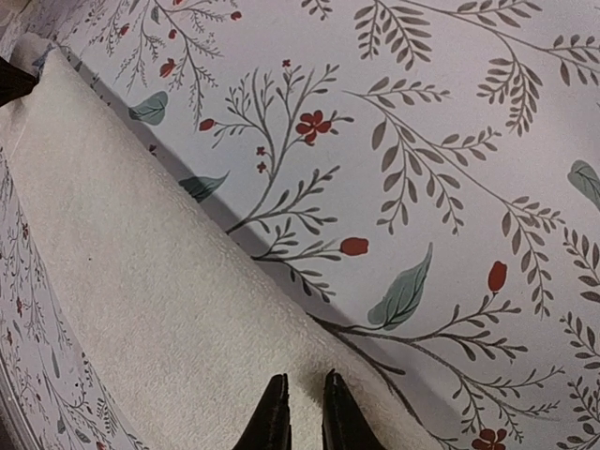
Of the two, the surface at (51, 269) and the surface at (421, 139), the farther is the surface at (51, 269).
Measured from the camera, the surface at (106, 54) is 7.0 inches away.
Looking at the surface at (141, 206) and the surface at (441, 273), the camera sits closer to the surface at (441, 273).
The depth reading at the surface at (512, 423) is 3.2 inches.
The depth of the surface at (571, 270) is 3.2 inches.
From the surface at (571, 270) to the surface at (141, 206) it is 7.0 inches.
